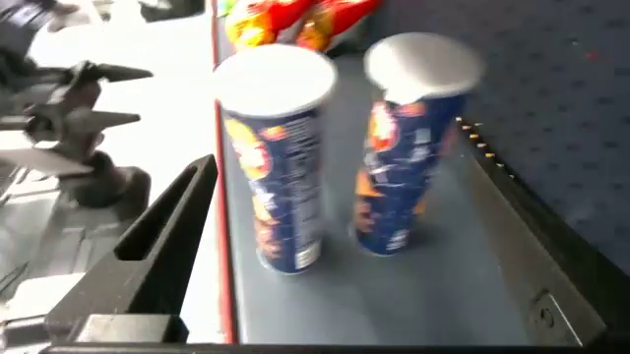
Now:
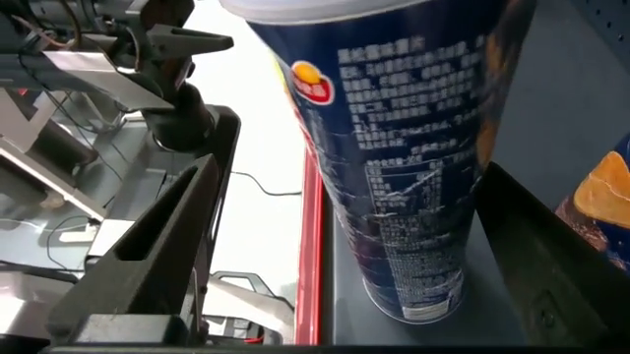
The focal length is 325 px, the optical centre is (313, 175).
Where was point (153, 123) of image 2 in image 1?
[68, 187]
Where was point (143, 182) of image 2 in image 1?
[60, 242]
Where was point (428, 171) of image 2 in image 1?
moved
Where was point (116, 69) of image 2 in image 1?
[35, 144]
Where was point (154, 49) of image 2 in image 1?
[73, 126]
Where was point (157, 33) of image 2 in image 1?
[77, 114]
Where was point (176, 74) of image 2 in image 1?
[89, 143]
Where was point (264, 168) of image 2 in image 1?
hidden
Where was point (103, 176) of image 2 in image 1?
out of view
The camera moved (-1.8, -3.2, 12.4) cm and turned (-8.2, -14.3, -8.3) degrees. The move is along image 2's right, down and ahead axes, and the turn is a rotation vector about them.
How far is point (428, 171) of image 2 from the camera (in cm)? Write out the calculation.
In image 1: it moved, so can't triangulate
Depth by eye ~ 8.4 cm
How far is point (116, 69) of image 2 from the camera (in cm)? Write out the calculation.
In image 1: (35, 144)
Lens distortion: small
With the camera's turn undone = (35, 144) rotated by (8.2, 14.3, 8.3) degrees = (156, 75)
Parallax in x = 156 - 116 = 40 px
Pixels from centre = 156 - 313 = -157 px
Depth = (focal length * move right - pixels from centre * move ahead) / parallax = (325 * (-1.8) - (-157) * 12.4) / 40 = (-585 - (-1946.8)) / 40 = 1361.8 / 40 = 34.0 cm
